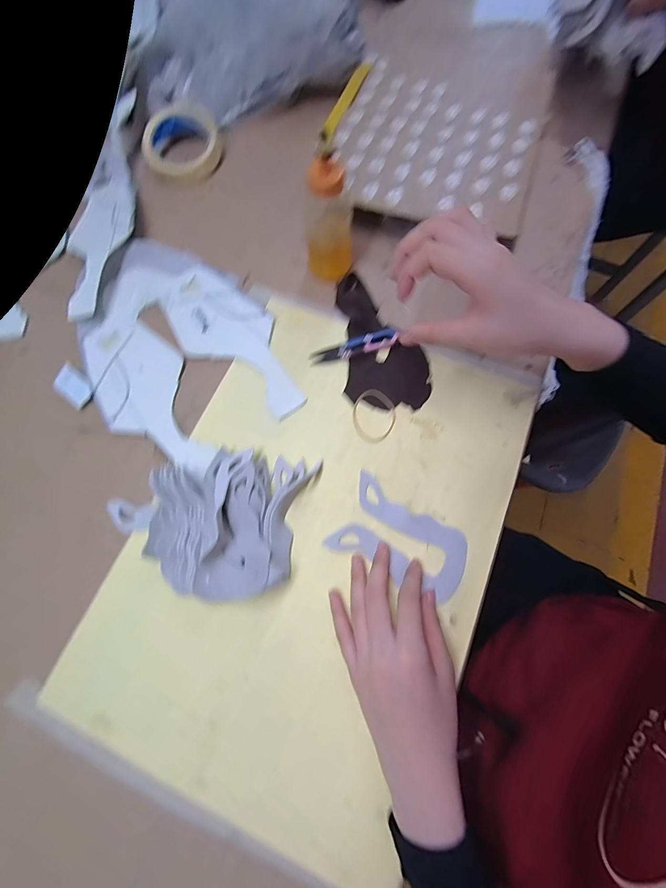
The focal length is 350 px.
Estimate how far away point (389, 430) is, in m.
0.355
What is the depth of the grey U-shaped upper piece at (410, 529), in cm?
32.2
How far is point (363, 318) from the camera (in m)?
0.372
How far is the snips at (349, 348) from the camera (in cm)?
38.1
